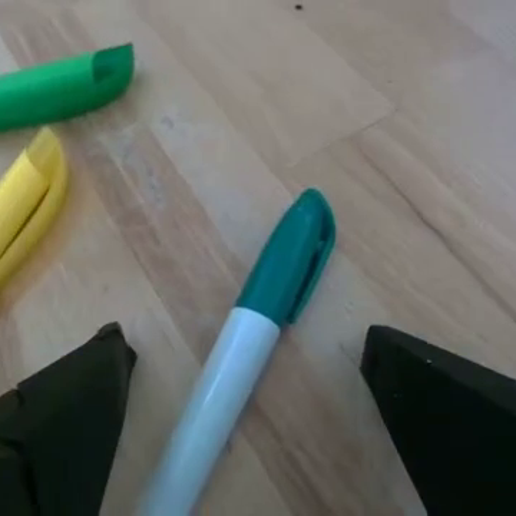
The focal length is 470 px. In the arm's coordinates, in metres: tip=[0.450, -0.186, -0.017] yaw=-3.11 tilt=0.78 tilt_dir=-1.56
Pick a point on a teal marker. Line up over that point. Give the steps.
Teal marker: at (248, 351)
Spot straight below the gripper: (244, 343)
Offset right in the picture ≈ 0.000 m
Offset up in the picture ≈ -0.003 m
Picture right, in the arm's axes = (cos(yaw), sin(yaw)) = (cos(-3.11), sin(-3.11)) = (-1.000, -0.032)
Picture up, in the arm's axes = (-sin(yaw), cos(yaw)) = (0.032, -1.000)
Move = offset right × picture right + offset up × picture up = 0.000 × (-1.000, -0.032) + (-0.003) × (0.032, -1.000) = (0.000, 0.003) m
New position = tip + move = (0.450, -0.186) + (0.000, 0.003) = (0.450, -0.183) m
Distance to move = √(0.000² + 0.003²) = 0.003 m
Lined up before the move (within 0.02 m)? 0.003 < 0.02, so yes
